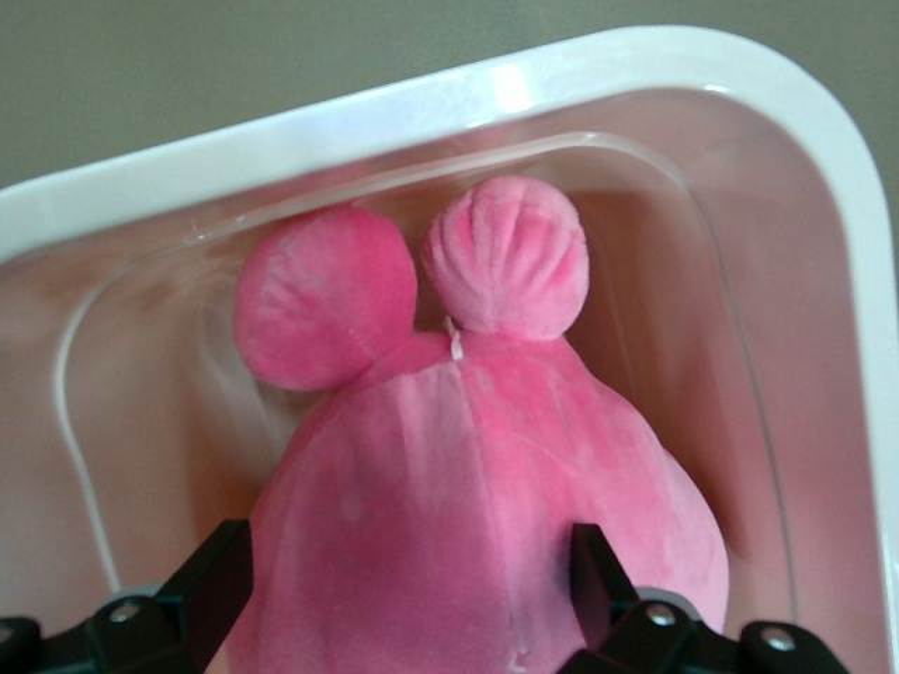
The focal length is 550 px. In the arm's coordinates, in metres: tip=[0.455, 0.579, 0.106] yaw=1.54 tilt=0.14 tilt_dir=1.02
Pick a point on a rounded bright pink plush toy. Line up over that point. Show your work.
Rounded bright pink plush toy: at (423, 499)
Spot straight below the gripper: (417, 536)
Offset right in the picture ≈ 0.001 m
Offset up in the picture ≈ 0.021 m
Picture right, in the arm's axes = (cos(yaw), sin(yaw)) = (cos(1.54), sin(1.54)) = (0.031, 1.000)
Picture up, in the arm's axes = (-sin(yaw), cos(yaw)) = (-1.000, 0.031)
Move = offset right * picture right + offset up * picture up = 0.001 * (0.031, 1.000) + 0.021 * (-1.000, 0.031) = (-0.021, 0.002) m
Goal = tip + move = (0.455, 0.579) + (-0.021, 0.002) = (0.434, 0.581) m
Length of the move = sqrt((-0.021)^2 + 0.002^2) = 0.021 m
Lined up already (within 0.02 m)? 0.021 >= 0.02, so no
